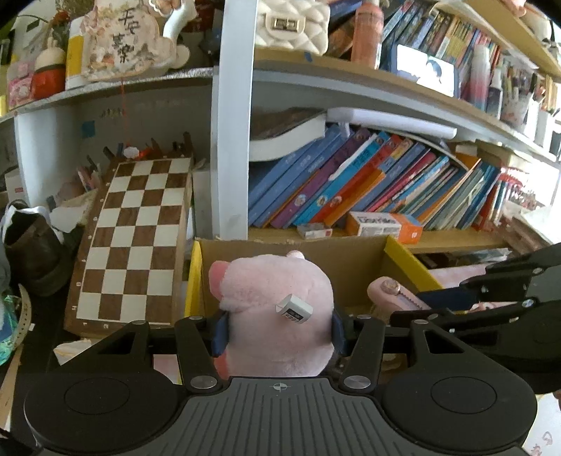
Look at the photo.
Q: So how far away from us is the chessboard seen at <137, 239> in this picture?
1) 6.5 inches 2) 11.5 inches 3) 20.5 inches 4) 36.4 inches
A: 2
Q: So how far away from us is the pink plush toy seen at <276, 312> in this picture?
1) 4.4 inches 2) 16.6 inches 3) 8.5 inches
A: 1
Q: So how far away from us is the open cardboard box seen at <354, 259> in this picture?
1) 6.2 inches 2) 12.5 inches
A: 2
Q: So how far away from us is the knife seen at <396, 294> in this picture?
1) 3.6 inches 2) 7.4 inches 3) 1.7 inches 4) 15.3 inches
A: 2
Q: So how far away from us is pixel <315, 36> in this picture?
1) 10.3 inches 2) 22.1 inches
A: 1
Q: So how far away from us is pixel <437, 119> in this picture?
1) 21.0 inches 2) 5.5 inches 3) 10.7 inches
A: 1
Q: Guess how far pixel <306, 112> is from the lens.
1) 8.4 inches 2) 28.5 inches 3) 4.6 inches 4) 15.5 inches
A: 4
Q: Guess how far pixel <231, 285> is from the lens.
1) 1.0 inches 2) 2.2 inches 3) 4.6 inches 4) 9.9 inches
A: 3
